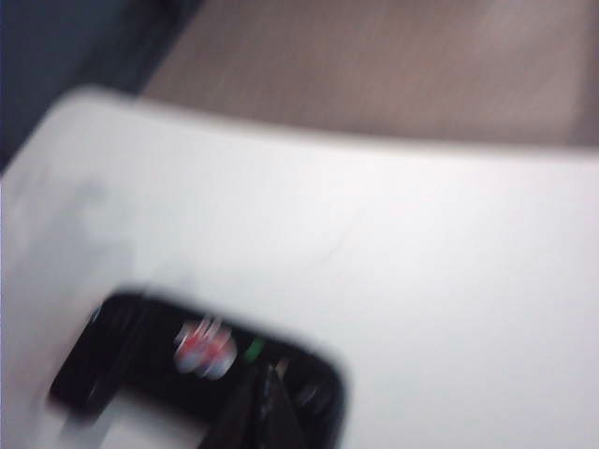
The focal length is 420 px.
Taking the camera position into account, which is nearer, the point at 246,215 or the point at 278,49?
the point at 246,215

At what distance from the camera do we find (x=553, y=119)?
1.213 metres

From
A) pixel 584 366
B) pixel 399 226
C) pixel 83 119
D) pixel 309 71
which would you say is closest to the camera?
pixel 584 366

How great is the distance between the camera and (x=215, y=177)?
1.442 feet

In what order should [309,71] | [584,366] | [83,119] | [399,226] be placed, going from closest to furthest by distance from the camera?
[584,366] → [399,226] → [83,119] → [309,71]

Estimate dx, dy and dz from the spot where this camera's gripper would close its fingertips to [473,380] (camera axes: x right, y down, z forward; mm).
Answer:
(126, 72, 202)

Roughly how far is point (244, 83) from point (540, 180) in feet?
4.515

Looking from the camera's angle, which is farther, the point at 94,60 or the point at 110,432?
the point at 94,60

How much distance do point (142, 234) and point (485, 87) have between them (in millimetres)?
1224

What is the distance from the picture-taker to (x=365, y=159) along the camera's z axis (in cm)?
40.9

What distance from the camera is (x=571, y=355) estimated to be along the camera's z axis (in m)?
0.292

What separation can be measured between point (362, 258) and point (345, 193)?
6.9 centimetres

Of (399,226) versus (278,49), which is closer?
(399,226)

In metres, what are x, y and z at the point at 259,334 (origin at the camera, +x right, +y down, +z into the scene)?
(-0.034, 0.084, 0.321)

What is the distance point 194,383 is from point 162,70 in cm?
166.9

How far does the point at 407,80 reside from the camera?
55.20 inches

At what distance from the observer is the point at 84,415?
305 millimetres

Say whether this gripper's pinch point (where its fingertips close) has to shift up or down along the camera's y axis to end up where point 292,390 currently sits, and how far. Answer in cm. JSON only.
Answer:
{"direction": "down", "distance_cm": 7.8}

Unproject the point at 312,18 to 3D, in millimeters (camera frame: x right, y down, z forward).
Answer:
(28, -802, 1671)

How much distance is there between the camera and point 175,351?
1.066 ft

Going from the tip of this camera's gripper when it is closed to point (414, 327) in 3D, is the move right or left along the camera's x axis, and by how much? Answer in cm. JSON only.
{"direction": "right", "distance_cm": 9.2}

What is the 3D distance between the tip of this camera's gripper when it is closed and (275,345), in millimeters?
225

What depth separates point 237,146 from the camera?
0.453 m

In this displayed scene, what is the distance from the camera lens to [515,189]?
0.361 meters

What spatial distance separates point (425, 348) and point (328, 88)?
1282 millimetres

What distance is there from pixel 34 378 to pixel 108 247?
130mm

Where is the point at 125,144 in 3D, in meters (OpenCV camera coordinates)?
(-0.206, -0.091, 0.492)
